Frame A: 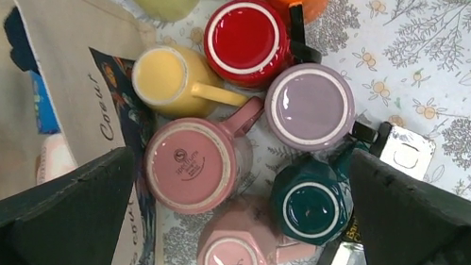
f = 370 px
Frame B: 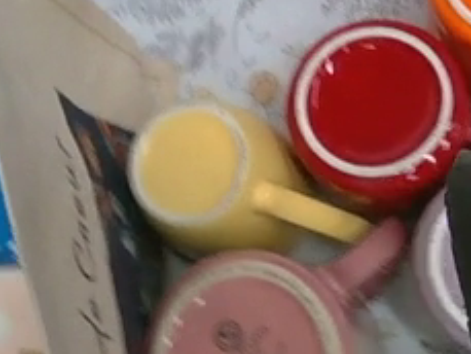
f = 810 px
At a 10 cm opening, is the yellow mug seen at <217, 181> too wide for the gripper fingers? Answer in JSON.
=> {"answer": false}
